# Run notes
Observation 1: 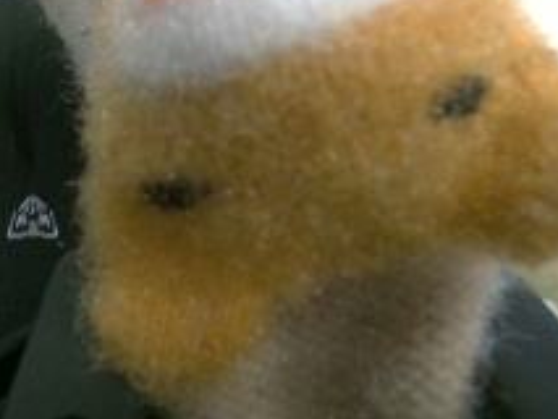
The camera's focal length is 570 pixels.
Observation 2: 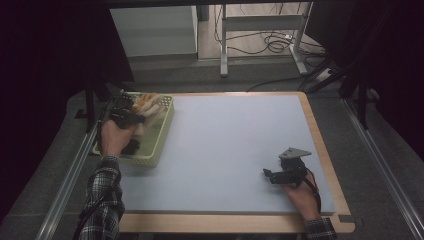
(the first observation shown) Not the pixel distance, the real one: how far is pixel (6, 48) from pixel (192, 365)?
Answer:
About 16.4 cm apart.
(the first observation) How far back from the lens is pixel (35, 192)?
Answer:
Its depth is about 16.9 cm.
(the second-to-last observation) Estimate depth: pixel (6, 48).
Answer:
About 18.4 cm.
